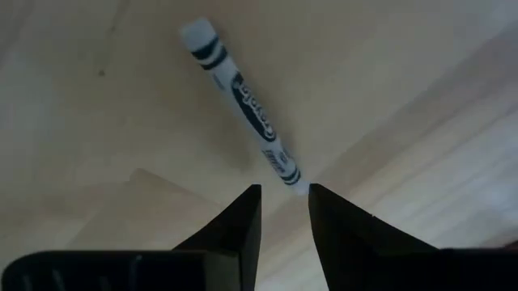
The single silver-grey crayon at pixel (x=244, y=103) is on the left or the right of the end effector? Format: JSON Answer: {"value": "left"}
